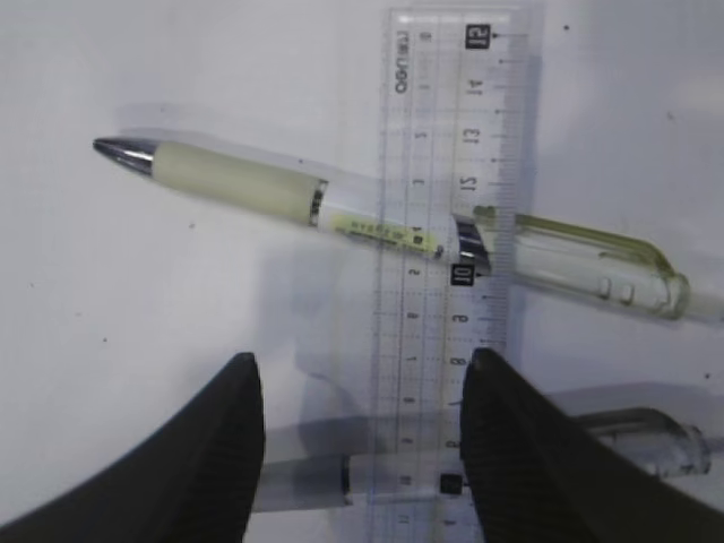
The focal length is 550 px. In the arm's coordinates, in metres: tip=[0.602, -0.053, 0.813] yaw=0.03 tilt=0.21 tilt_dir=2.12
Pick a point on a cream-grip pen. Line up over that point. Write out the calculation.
Cream-grip pen: at (600, 266)
Going straight down, the gripper lands at: (365, 331)
Error right in the picture ≈ 0.054 m
Error up in the picture ≈ 0.020 m
Picture right, in the arm's axes = (cos(yaw), sin(yaw)) = (cos(0.03), sin(0.03)) = (1.000, 0.030)
Picture up, in the arm's axes = (-sin(yaw), cos(yaw)) = (-0.030, 1.000)
Move = error right * picture right + error up * picture up = 0.054 * (1.000, 0.030) + 0.020 * (-0.030, 1.000) = (0.053, 0.022) m
New position = tip + move = (0.602, -0.053) + (0.053, 0.022) = (0.655, -0.031) m
Length of the move = sqrt(0.053^2 + 0.022^2) = 0.057 m
Lined up before the move (within 0.02 m)? 0.057 >= 0.02, so no
